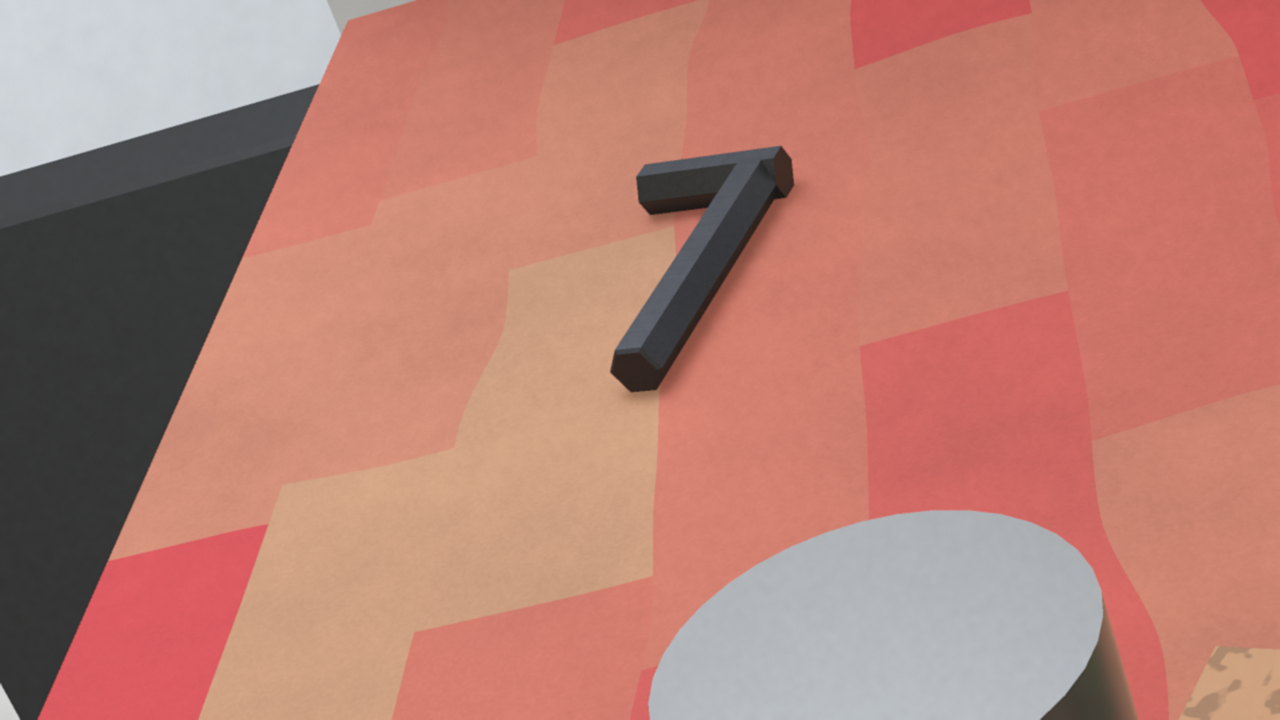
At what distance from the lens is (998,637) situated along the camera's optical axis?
197 millimetres

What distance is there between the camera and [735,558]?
0.354 meters

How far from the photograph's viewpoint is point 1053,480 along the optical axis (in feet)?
1.133

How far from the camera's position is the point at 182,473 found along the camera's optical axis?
0.435m

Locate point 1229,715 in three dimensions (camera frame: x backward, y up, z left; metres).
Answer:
(-0.174, -0.025, -0.041)

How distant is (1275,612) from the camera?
30.5cm

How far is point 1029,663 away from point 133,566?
24.6cm

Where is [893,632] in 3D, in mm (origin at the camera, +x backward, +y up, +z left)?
(-202, -22, -20)

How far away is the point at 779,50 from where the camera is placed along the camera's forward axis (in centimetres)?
51.5

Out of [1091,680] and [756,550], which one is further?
[756,550]

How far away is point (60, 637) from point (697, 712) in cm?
144.0

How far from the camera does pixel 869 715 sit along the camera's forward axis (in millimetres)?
193

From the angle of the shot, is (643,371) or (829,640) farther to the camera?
(643,371)

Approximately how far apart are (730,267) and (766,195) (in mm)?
19

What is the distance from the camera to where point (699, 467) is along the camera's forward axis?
0.380 meters

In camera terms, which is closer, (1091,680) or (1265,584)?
(1091,680)
